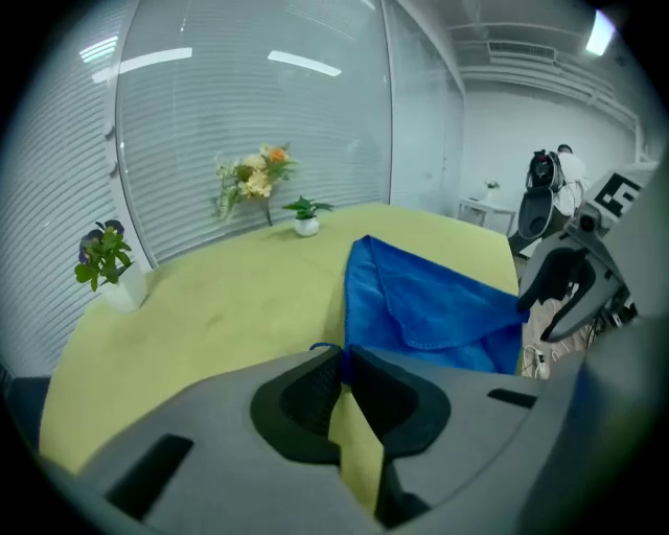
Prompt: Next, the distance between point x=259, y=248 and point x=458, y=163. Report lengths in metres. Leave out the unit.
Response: 2.658

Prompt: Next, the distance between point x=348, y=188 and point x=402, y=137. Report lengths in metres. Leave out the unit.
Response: 0.543

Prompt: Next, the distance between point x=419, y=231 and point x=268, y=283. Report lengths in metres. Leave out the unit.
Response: 0.382

